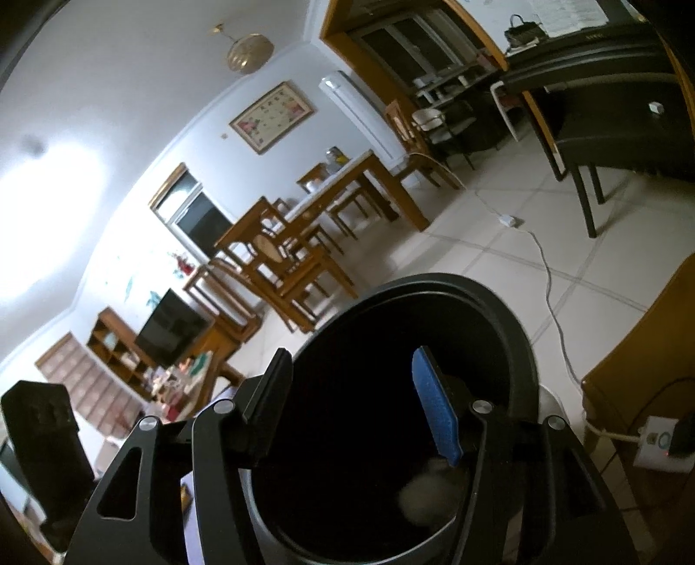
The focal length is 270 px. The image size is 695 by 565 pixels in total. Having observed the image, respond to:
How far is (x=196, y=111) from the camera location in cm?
252.5

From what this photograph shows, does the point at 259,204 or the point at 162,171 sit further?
the point at 162,171

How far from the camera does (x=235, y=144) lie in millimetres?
2933

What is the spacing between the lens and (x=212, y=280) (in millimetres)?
3138

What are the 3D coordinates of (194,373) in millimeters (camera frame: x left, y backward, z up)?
(1331, -1968, -705)

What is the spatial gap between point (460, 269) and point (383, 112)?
8.873 feet

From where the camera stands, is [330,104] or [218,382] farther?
[330,104]

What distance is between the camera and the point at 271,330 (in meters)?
2.86

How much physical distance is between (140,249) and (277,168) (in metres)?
2.30

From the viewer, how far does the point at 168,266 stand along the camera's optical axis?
3.17m

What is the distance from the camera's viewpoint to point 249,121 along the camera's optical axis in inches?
112.74

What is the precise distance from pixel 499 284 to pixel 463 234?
600mm

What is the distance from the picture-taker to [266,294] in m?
1.90

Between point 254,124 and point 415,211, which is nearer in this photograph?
point 415,211

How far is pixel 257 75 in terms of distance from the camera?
2.63m

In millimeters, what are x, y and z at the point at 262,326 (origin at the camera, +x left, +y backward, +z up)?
(1088, -3225, -431)

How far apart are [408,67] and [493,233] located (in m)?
3.43
